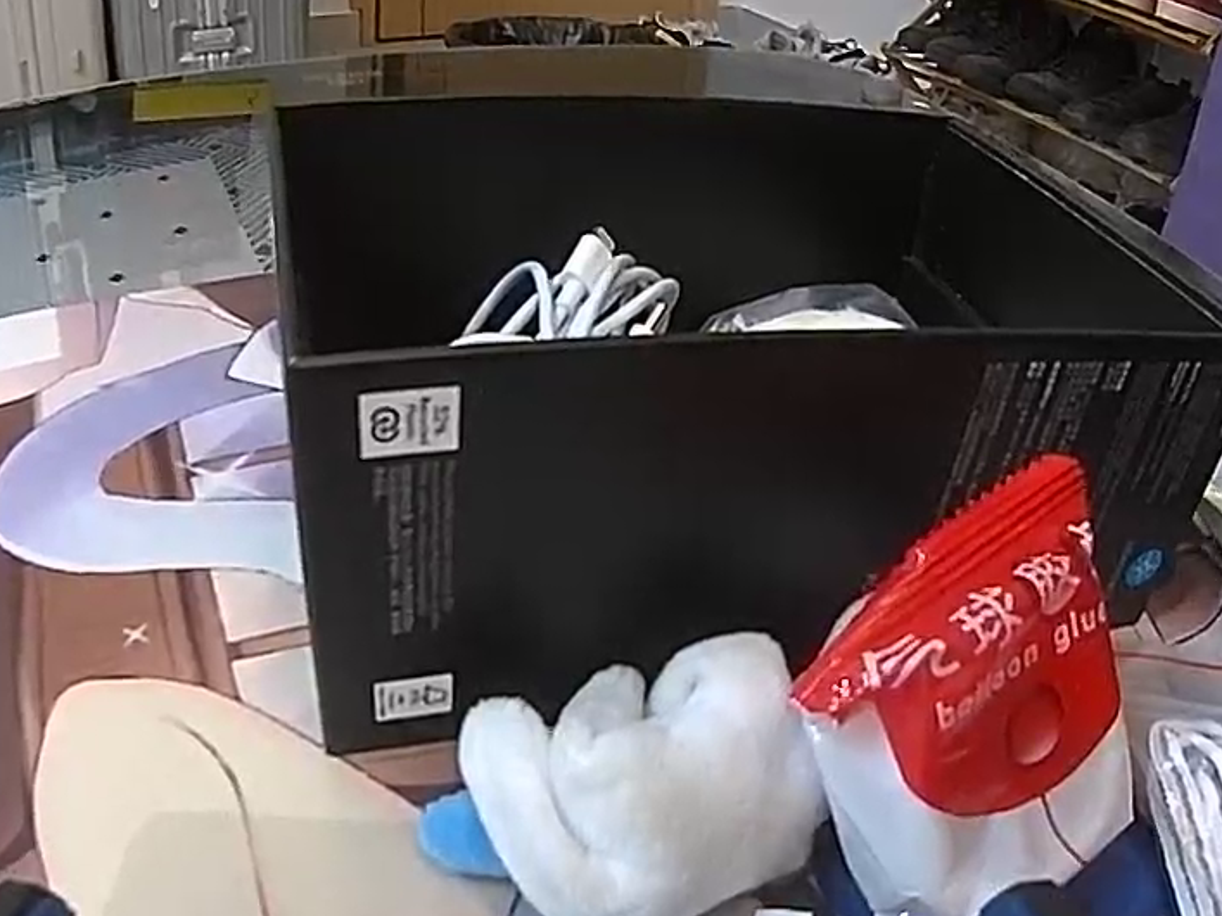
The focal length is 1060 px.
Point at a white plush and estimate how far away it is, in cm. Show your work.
Position in the image: (676, 802)
Edges: (491, 841), (811, 754)
Size in pixels = √((811 − 491)² + (841 − 754)²) = 332 px
Actual size ≈ 4.7 cm
Distance = focal length × actual size / size in pixels = 1060 × 4.7 / 332 = 15.0 cm
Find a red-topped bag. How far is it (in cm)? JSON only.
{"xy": [965, 709], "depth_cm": 13.1}
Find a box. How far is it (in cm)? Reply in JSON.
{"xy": [514, 521], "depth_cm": 14.9}
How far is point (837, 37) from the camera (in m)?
2.071
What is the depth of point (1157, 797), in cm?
16.3
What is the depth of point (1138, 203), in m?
1.350
